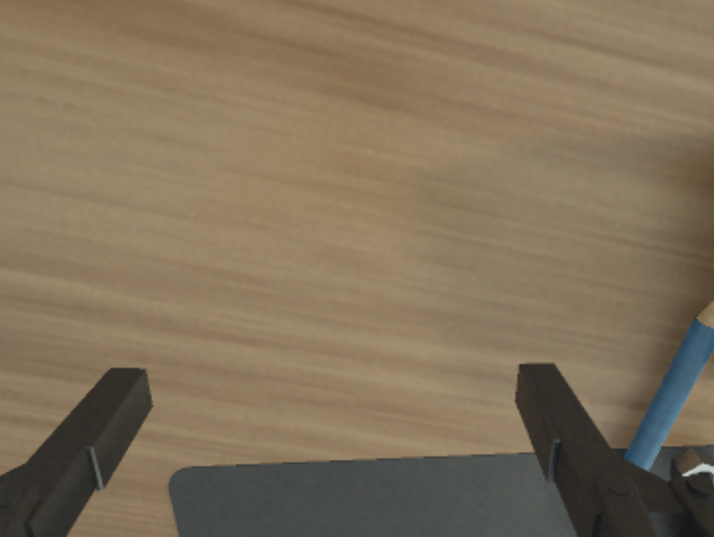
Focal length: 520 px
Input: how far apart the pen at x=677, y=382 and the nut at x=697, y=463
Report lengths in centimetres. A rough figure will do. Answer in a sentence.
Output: The direct distance between the pen at x=677, y=382 and the nut at x=697, y=463 works out to 4 centimetres.
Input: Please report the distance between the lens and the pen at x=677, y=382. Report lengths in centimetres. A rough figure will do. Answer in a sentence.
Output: The depth of the pen at x=677, y=382 is 19 centimetres.
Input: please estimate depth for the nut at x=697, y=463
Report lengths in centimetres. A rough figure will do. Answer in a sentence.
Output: From the viewpoint of this photo, the nut at x=697, y=463 is 20 centimetres away.
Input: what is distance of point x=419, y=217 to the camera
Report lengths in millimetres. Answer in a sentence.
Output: Relative to the camera, point x=419, y=217 sits at a depth of 171 millimetres.
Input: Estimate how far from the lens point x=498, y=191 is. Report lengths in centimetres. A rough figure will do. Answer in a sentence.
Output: Point x=498, y=191 sits 17 centimetres from the camera.
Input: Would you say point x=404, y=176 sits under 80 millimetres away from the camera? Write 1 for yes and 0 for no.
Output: 0
